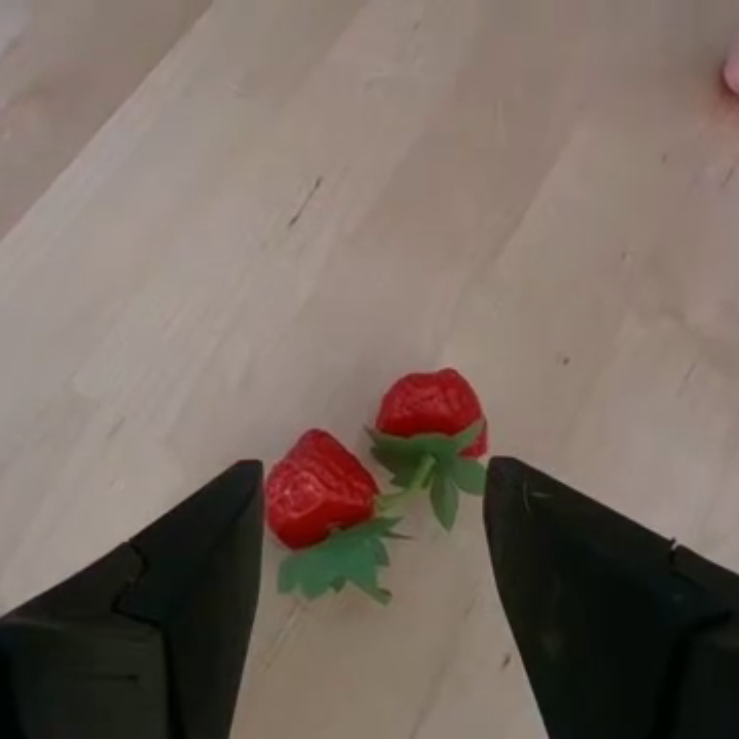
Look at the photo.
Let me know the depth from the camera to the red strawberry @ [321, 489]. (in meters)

Estimated at 0.172 m.

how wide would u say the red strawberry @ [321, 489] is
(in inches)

Looks like 1.1 in.

